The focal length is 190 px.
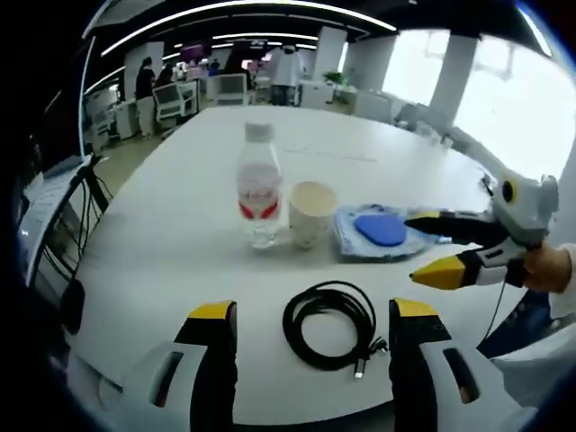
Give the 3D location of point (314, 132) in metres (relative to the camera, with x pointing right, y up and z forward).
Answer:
(0.029, 0.328, 0.646)

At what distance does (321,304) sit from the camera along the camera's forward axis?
0.221 m

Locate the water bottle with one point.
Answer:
(258,193)

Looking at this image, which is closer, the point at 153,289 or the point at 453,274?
the point at 453,274

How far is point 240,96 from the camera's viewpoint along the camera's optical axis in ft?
6.356

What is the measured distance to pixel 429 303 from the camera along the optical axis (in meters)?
0.240

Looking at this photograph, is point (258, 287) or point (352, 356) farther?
point (258, 287)

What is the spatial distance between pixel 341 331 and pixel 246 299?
0.125 metres

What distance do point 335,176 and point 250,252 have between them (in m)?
0.277

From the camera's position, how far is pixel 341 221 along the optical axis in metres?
0.316

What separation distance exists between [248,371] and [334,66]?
584.0 centimetres

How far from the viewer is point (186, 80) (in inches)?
78.64

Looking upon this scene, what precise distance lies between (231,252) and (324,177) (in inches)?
10.63

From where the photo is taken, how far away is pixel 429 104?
2.107 meters

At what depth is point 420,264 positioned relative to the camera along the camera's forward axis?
294 mm

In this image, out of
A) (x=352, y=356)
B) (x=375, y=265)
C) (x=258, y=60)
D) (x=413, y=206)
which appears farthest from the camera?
(x=258, y=60)

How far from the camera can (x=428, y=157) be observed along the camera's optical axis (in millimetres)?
738

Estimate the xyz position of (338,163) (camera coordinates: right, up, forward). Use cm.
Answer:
(8.7, 16.0, 49.6)
